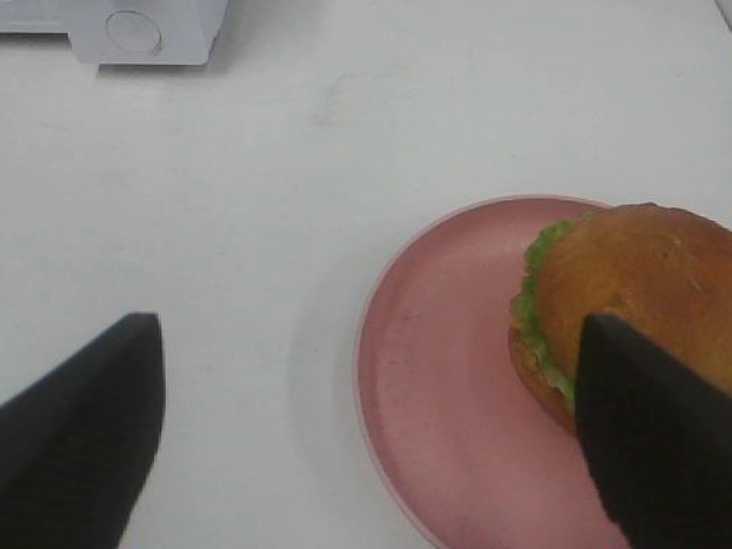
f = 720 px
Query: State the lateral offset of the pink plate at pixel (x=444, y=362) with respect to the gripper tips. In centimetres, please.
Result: Right: 4.1 centimetres.
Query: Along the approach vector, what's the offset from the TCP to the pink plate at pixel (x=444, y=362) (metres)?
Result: 0.213 metres.
